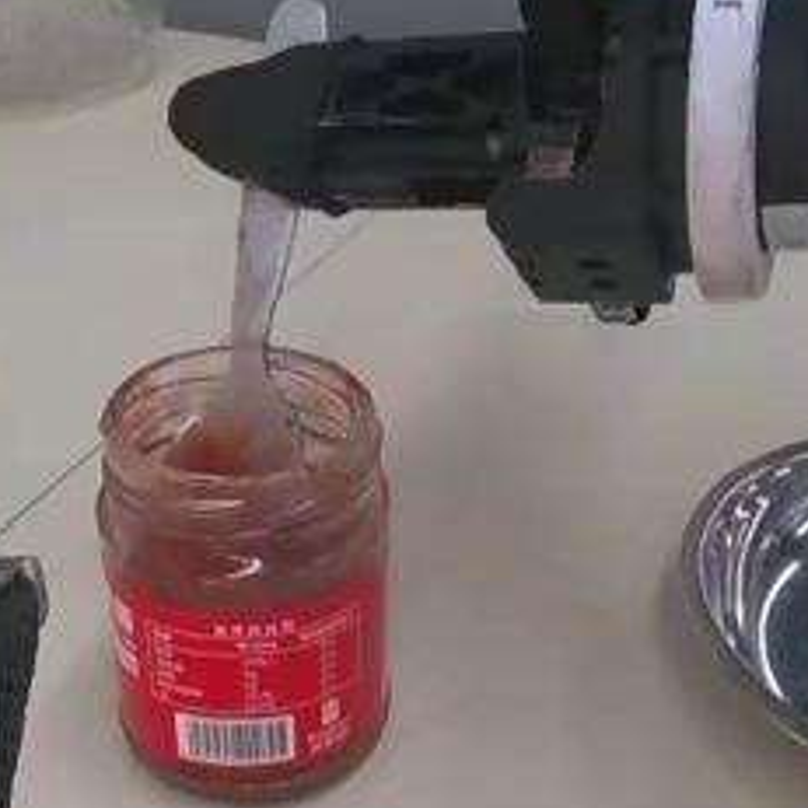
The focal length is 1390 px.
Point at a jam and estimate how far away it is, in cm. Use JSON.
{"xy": [243, 575], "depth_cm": 24.6}
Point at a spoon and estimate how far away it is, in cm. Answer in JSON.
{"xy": [257, 348], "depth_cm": 26.8}
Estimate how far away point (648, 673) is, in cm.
31.4
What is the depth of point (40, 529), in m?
0.35
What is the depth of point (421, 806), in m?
0.28
